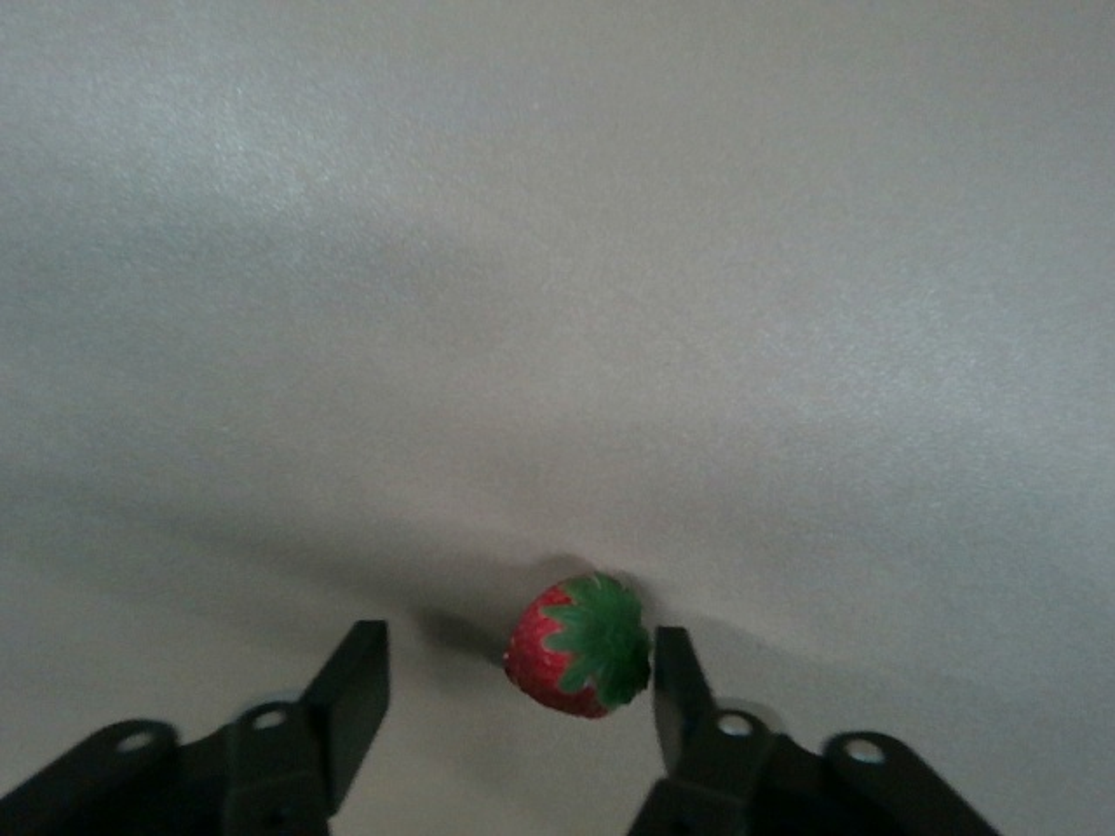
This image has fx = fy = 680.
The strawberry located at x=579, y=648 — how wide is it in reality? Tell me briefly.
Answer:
The strawberry located at x=579, y=648 is roughly 1.2 inches across.
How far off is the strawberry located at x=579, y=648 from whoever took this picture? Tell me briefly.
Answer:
From the lens, the strawberry located at x=579, y=648 is about 5.5 inches away.
